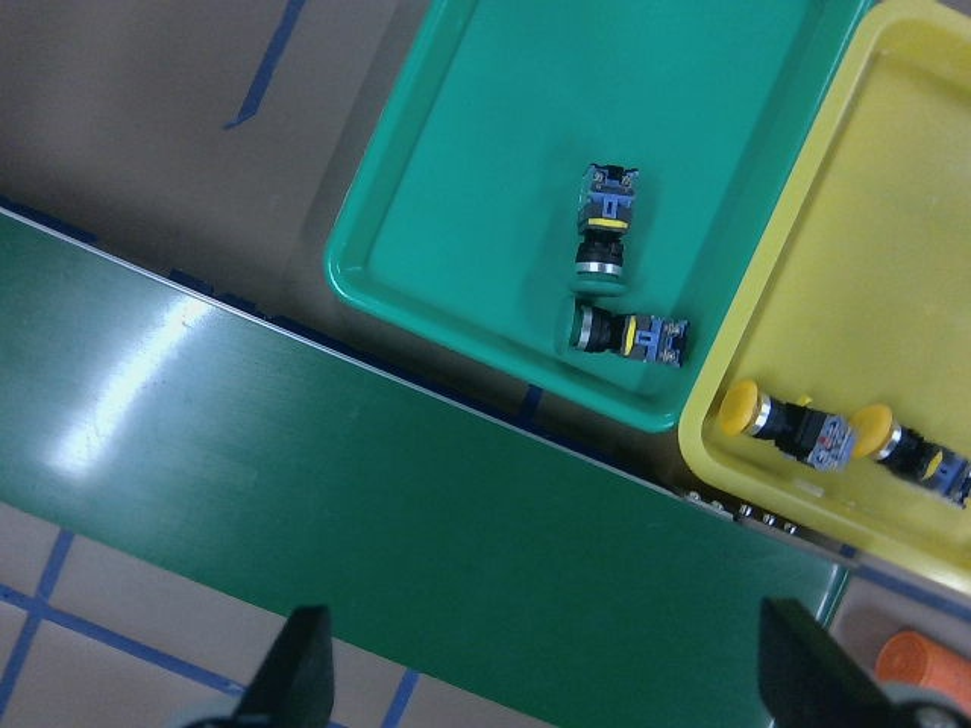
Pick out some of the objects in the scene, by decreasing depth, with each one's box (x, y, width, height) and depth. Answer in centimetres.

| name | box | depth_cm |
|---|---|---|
| yellow plastic tray | [680, 0, 291, 593] | 46.9 |
| orange plastic cylinder | [875, 631, 96, 83] | 46.6 |
| green plastic tray | [326, 0, 545, 431] | 46.1 |
| green conveyor belt | [0, 215, 842, 513] | 39.5 |

